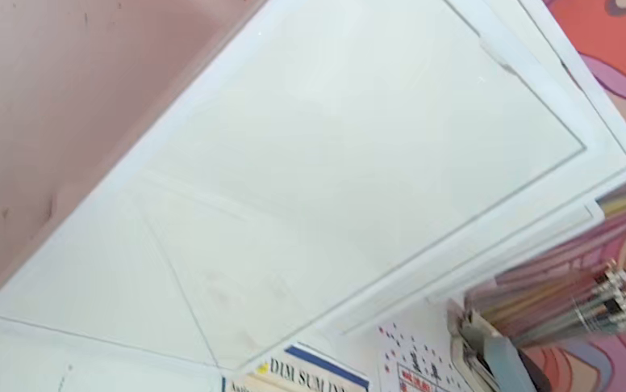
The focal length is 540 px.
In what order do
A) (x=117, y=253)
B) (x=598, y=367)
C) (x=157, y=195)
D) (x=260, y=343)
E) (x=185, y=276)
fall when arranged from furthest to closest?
1. (x=598, y=367)
2. (x=260, y=343)
3. (x=185, y=276)
4. (x=117, y=253)
5. (x=157, y=195)

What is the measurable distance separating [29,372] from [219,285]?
0.430 ft

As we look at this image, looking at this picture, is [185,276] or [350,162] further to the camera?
[185,276]

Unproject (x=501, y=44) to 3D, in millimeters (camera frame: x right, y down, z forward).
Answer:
(79, -64, 264)

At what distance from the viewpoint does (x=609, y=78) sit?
0.879 meters

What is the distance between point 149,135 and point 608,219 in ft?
3.125

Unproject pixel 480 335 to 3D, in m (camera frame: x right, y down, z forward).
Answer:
(0.201, 0.163, 0.811)

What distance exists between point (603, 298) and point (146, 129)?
708 mm

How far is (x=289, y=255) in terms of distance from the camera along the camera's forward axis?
0.347 m

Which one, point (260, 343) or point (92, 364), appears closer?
point (92, 364)

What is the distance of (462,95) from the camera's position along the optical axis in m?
0.282

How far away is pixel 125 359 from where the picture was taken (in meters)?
0.384

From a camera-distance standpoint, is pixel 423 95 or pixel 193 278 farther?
pixel 193 278

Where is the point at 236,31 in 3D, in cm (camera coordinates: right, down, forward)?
(-3.1, -6.2, 21.3)

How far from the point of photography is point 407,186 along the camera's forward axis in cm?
32.2

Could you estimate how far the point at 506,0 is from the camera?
391mm

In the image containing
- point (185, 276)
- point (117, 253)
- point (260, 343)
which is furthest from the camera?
point (260, 343)

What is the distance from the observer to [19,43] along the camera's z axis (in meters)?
0.383

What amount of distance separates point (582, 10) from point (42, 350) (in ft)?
2.475

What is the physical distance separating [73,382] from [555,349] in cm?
82.5

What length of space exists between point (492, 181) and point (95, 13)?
355mm

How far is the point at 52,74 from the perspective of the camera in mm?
401

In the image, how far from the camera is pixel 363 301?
16.10 inches
